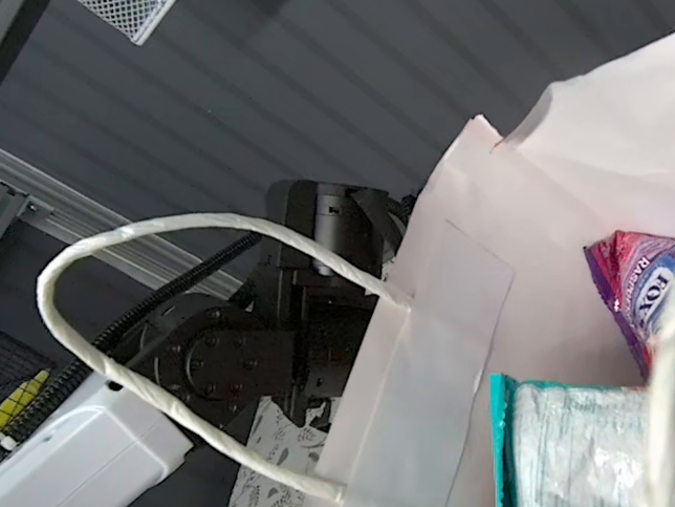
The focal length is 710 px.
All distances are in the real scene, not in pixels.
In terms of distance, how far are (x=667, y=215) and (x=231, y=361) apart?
0.239 meters

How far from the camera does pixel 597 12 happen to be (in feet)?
2.060

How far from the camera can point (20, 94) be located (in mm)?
908

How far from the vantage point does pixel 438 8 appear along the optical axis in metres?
0.677

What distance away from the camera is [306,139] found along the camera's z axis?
0.849m

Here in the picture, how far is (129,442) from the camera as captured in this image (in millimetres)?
383

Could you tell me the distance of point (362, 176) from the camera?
869 mm

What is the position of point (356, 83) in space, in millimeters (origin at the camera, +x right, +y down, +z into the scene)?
(28, -165, 769)

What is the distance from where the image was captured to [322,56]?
757mm

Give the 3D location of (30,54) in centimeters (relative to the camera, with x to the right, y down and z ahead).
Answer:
(-29.1, -18.8, 85.7)

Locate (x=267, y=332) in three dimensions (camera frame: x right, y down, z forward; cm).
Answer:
(-3.2, 4.0, 40.5)

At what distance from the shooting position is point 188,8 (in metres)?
0.760

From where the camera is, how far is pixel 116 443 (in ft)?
1.248
